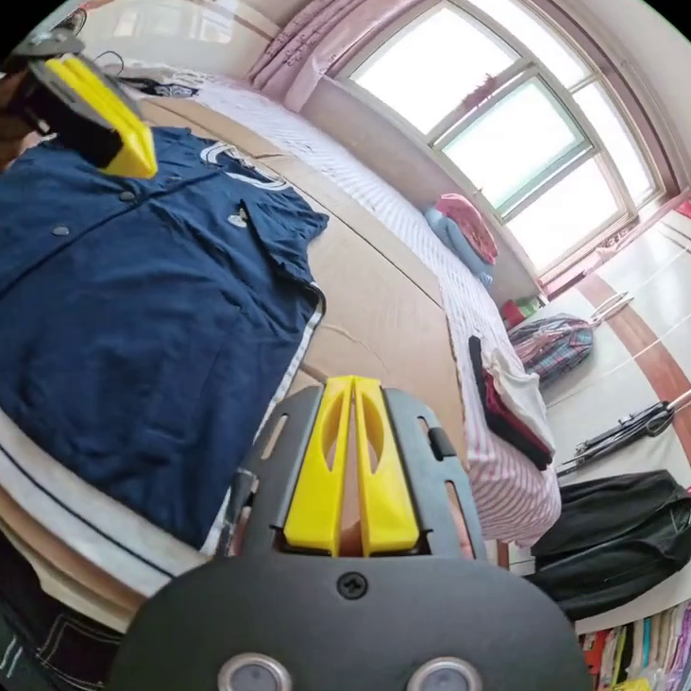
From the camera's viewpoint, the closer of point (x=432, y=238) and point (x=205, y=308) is point (x=205, y=308).
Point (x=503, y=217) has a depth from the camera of two thousand six hundred fifty-eight millimetres.
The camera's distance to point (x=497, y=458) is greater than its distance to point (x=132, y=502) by four hundred fifty-six millimetres.
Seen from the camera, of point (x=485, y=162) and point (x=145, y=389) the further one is point (x=485, y=162).
